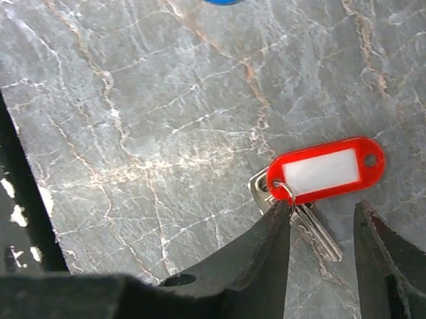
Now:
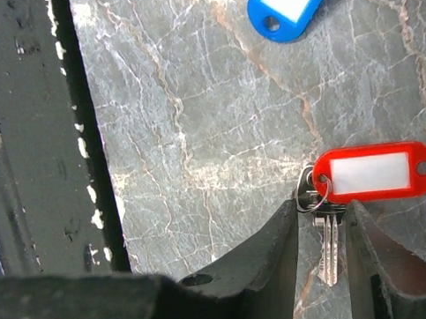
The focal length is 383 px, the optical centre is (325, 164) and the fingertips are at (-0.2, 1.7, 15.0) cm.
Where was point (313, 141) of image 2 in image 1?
[260, 107]
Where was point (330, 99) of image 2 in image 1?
[274, 63]
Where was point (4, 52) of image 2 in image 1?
out of view
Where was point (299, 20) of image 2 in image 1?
out of view
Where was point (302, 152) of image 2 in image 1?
[250, 120]
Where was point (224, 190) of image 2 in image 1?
[169, 167]
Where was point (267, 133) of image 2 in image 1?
[211, 103]
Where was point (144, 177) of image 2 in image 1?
[73, 162]
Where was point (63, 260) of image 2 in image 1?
out of view
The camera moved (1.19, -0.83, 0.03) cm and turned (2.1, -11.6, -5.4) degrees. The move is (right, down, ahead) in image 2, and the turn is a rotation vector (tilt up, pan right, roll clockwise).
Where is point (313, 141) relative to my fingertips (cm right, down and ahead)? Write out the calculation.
Same point in image 1: (260, 107)
Lens distortion: small
Corrected for the turn = (260, 107) rotated by (-2.1, 11.6, 5.4) degrees = (343, 120)
Shift in x = 343 - 313 = 30 px
Pixels from centre = 343 - 325 = 18 px
Depth = (focal length * move right - pixels from centre * move ahead) / shift = (383 * 1.19 - 18 * 0.03) / 30 = (455.77 - 0.54) / 30 = 455.23 / 30 = 15.2 cm
Right of the camera = (x - centre x) * depth / focal length = (313 - 325) * 15.2 / 383 = -0.5 cm
Down from the camera = (y - centre y) * depth / focal length = (141 - 164) * 15.2 / 383 = -0.9 cm
Offset = (right, down, depth) - fingertips = (-0.5, -0.9, 15.2) - (-0.2, 1.7, 15.0) = (-0.3, -2.6, 0.2) cm
Between the fingers? no
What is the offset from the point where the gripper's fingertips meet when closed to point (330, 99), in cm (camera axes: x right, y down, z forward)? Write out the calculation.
Same point in image 1: (274, 63)
Lens distortion: small
Corrected for the turn = (274, 63) rotated by (-2.1, 11.6, 5.4) degrees = (361, 78)
Shift in x = 361 - 330 = 31 px
Pixels from centre = 361 - 325 = 36 px
Depth = (focal length * move right - pixels from centre * move ahead) / shift = (383 * 1.19 - 36 * 0.03) / 31 = (455.77 - 1.08) / 31 = 454.69 / 31 = 14.7 cm
Right of the camera = (x - centre x) * depth / focal length = (330 - 325) * 14.7 / 383 = 0.2 cm
Down from the camera = (y - centre y) * depth / focal length = (99 - 164) * 14.7 / 383 = -2.5 cm
Offset = (right, down, depth) - fingertips = (0.2, -2.5, 14.7) - (-0.2, 1.7, 15.0) = (0.4, -4.2, -0.3) cm
Between the fingers? no
